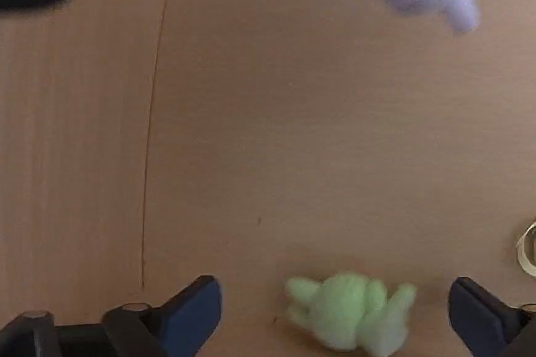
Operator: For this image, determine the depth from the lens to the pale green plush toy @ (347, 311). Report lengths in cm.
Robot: 17 centimetres
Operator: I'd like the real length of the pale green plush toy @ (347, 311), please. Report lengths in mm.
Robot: 46 millimetres
